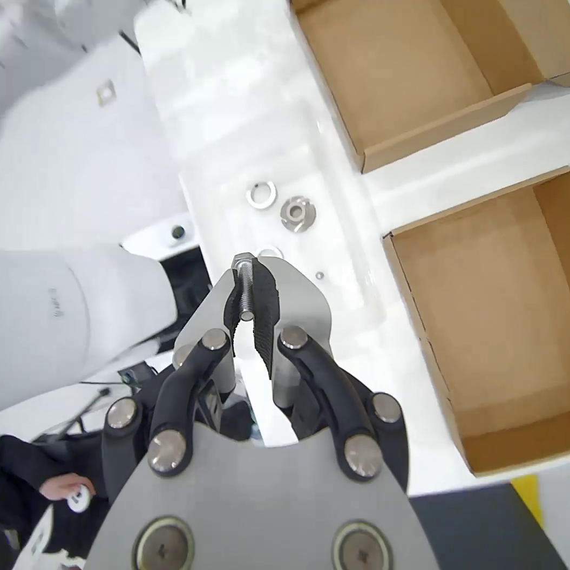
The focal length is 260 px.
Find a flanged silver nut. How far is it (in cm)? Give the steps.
Pixel: (298, 211)
Endpoints: (284, 225), (310, 202)
Apparent span = sqrt((310 - 284)**2 + (225 - 202)**2) = 35 px
Real span ~ 5.5 cm
Depth = focal length * real span / apparent span = 260 * 5.5 / 35 = 40.9 cm
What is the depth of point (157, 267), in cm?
52.2
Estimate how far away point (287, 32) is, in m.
0.40
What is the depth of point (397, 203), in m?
0.37
